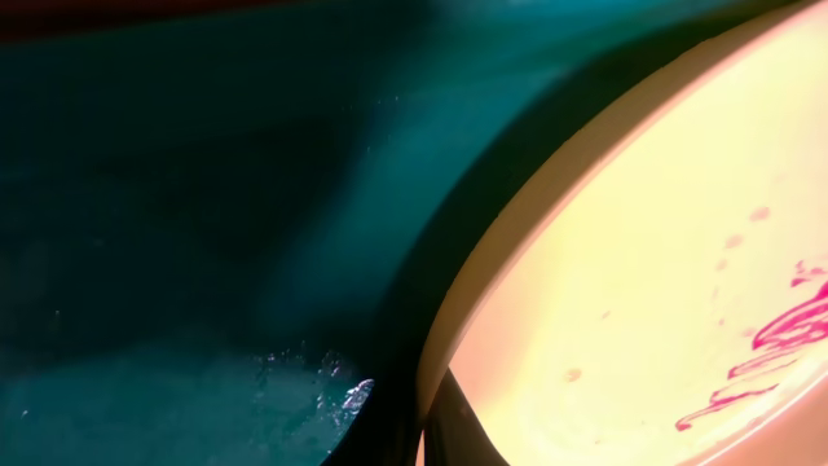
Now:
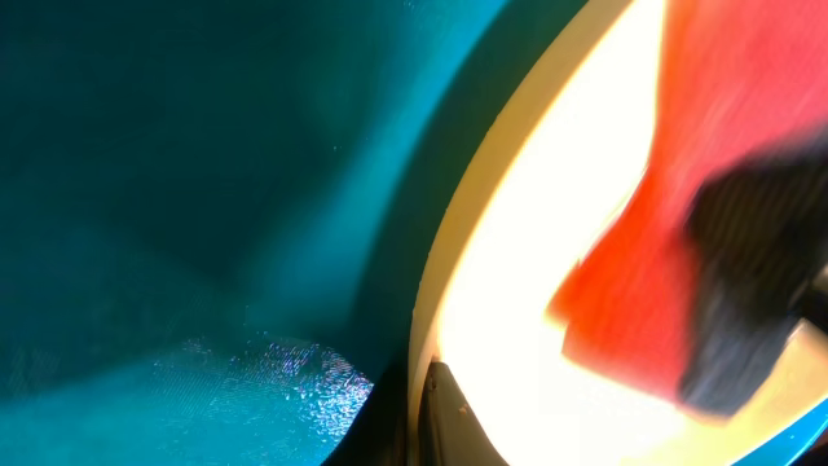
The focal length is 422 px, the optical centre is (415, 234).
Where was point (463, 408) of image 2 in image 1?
on the gripper
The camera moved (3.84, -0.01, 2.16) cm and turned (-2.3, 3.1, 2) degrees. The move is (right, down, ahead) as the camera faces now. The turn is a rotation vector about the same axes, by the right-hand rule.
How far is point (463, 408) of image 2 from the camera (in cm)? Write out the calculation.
Same point in image 1: it moves with the camera, so can't triangulate
Estimated depth ≈ 7.1 cm
